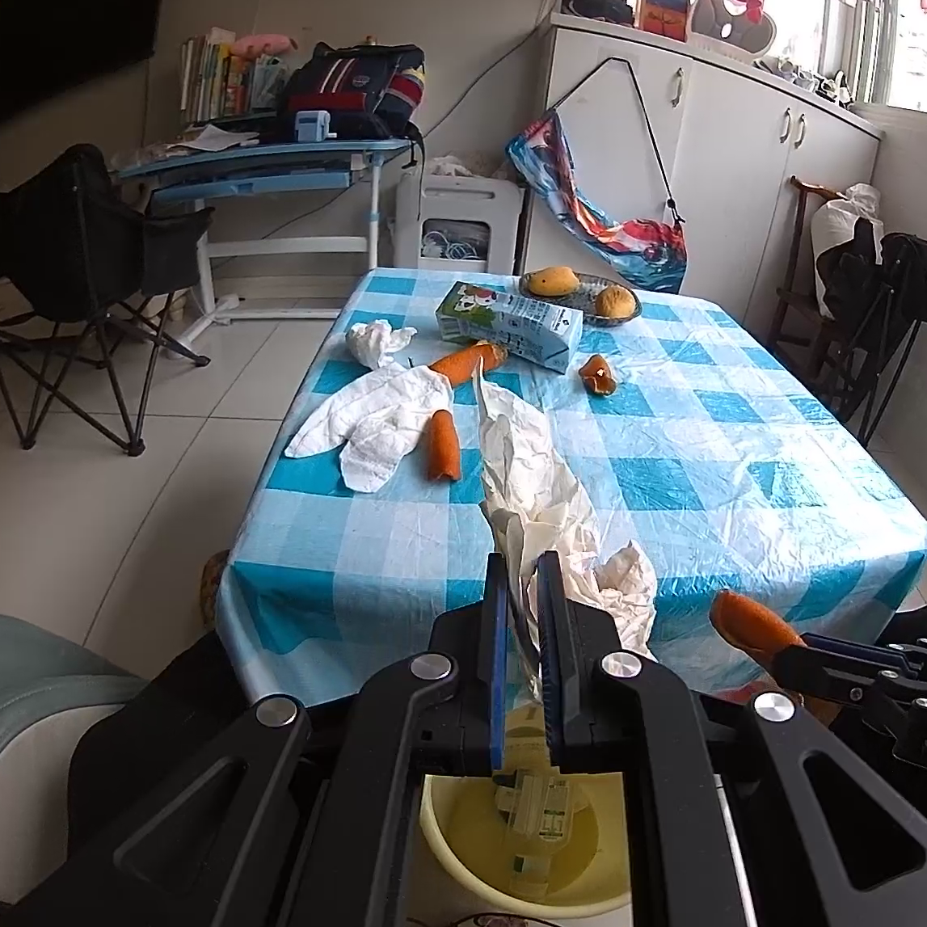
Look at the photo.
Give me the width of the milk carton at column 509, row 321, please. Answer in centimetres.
roughly 4.5 centimetres

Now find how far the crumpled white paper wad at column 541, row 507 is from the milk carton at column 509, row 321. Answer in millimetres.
roughly 302 millimetres

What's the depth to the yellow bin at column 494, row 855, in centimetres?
roughly 40.3 centimetres

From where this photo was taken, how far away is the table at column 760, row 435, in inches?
roughly 15.1 inches

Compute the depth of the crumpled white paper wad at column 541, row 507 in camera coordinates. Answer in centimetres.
roughly 13.3 centimetres

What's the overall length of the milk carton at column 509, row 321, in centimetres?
roughly 12.5 centimetres

